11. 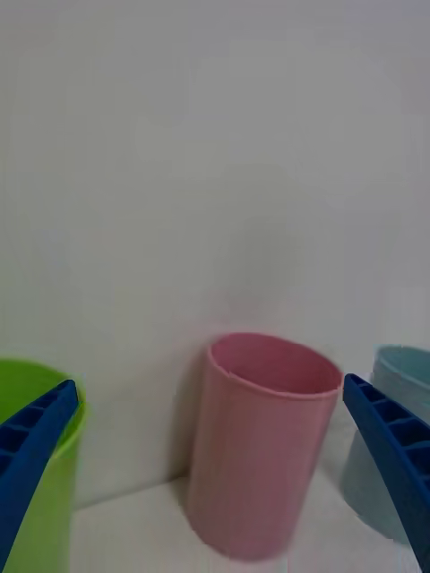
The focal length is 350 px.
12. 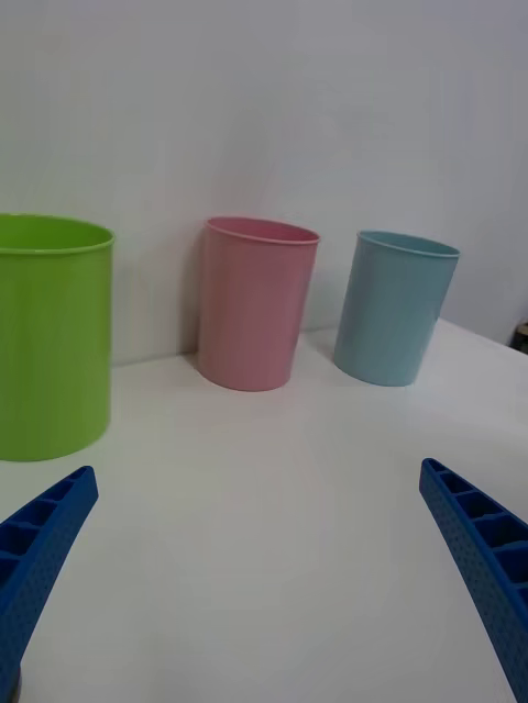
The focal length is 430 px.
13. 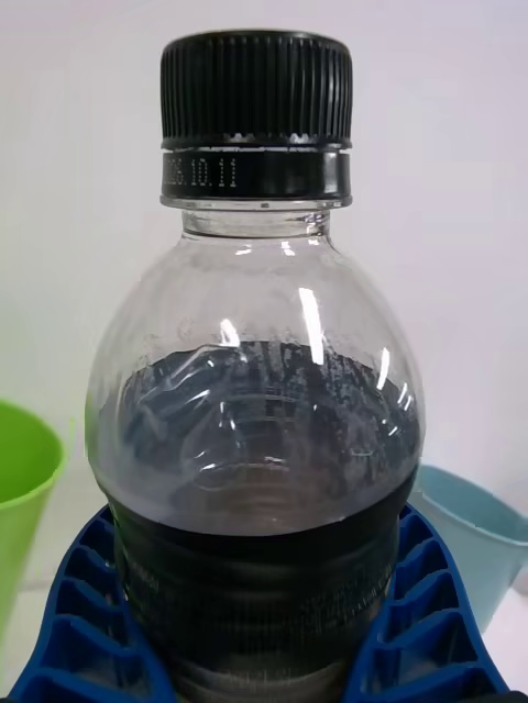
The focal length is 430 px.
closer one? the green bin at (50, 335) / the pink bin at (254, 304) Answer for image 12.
the green bin
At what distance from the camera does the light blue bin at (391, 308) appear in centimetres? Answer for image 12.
64.7 cm
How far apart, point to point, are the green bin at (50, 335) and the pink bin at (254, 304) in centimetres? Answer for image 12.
25.7 cm
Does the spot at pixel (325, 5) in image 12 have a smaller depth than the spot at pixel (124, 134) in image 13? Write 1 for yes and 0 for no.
0
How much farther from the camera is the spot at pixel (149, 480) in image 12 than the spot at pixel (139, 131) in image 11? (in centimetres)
8.5 cm
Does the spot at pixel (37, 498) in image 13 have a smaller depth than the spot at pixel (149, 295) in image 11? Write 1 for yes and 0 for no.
1
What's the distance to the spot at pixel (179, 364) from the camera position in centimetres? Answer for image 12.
66.5 cm
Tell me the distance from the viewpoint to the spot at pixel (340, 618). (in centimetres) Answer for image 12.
32.1 cm
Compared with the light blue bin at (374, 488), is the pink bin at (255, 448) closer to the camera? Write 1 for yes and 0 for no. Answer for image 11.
1
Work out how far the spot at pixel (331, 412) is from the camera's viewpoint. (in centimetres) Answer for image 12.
60.4 cm
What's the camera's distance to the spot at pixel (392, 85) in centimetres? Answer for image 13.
46.7 cm
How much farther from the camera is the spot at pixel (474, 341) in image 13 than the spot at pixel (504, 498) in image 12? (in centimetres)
19.6 cm
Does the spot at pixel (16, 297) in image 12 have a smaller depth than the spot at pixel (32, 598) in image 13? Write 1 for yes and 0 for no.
1
